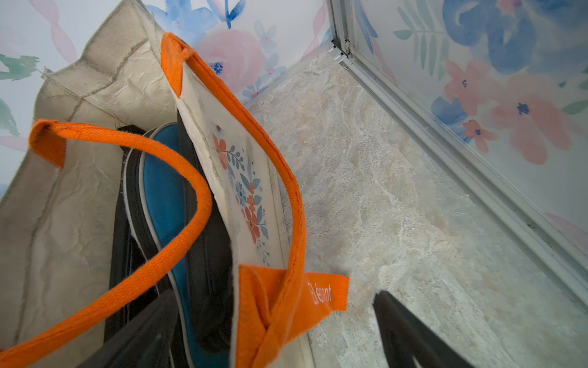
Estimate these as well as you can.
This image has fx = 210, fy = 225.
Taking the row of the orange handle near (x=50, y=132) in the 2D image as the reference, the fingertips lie below it.
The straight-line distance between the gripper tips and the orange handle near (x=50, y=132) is 26.9 cm.
